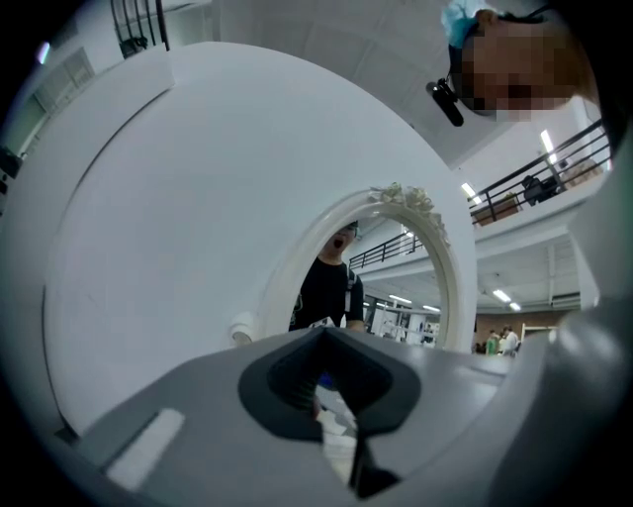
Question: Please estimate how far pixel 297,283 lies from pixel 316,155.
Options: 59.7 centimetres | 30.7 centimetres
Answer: 30.7 centimetres

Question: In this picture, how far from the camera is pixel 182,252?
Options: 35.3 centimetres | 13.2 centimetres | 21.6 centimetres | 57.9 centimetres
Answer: 21.6 centimetres

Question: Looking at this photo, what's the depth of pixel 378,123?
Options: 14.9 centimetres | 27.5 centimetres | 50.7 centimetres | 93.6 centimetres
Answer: 50.7 centimetres

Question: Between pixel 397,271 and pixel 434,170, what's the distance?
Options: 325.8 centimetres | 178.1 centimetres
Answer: 325.8 centimetres

